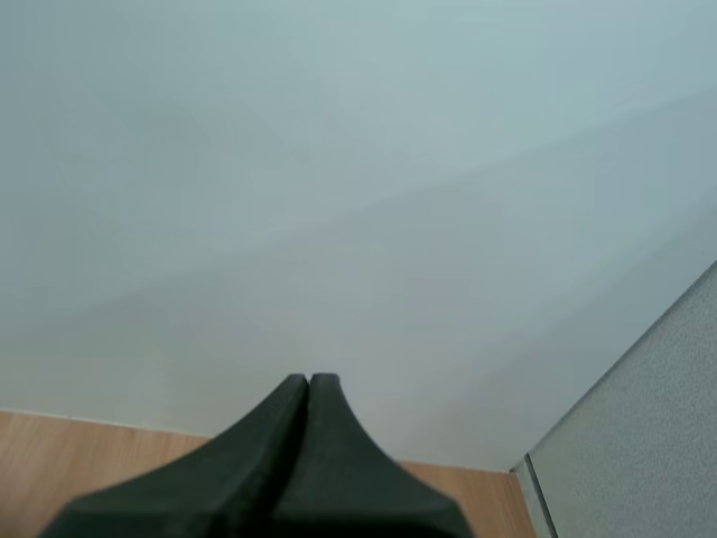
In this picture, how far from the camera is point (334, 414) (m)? about 0.090 metres
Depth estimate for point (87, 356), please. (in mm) about 468 millimetres
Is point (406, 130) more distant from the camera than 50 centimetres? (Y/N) N
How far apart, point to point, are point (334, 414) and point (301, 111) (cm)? about 27.0 centimetres
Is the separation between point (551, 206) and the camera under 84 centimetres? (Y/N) Y
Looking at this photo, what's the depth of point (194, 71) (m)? about 0.293 metres
